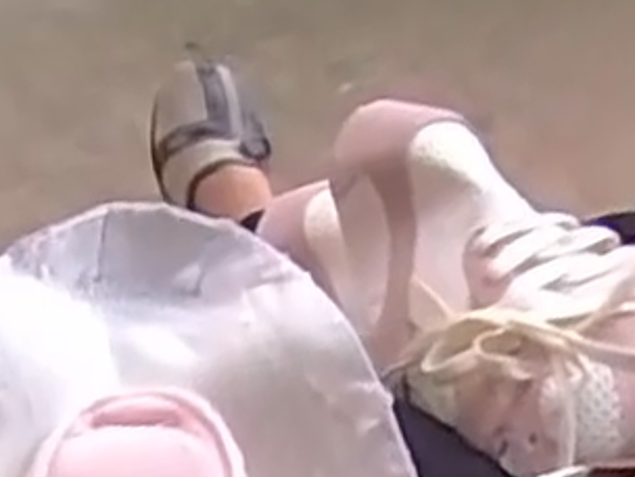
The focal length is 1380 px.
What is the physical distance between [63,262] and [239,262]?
0.061 meters

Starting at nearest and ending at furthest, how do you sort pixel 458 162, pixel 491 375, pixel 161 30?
pixel 491 375, pixel 458 162, pixel 161 30

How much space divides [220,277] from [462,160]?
0.135 m

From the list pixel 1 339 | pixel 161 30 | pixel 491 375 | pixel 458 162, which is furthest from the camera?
pixel 161 30

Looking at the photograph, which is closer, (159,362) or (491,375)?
(159,362)

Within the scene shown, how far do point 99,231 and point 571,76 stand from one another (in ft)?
3.270

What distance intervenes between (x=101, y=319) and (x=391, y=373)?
13.4cm

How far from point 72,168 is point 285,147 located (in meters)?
0.191

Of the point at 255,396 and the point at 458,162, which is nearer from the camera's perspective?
the point at 255,396

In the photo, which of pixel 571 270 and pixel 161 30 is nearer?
pixel 571 270

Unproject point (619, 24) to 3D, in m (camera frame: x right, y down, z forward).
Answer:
(0.320, -0.228, 1.496)

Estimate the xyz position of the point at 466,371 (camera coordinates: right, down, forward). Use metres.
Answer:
(0.054, 0.048, 0.507)

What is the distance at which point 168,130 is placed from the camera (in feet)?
3.344

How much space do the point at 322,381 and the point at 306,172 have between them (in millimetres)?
799

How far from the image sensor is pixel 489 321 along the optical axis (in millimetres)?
508

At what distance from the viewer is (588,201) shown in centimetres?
132.9

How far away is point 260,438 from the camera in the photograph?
0.450 metres

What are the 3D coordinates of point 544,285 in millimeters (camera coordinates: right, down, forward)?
(84, 17, 527)

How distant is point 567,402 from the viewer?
484 millimetres

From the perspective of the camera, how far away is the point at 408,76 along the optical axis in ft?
4.425

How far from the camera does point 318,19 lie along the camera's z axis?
4.660ft

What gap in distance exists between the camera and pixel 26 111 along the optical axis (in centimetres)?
123.4

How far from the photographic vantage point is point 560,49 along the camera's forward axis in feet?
4.672
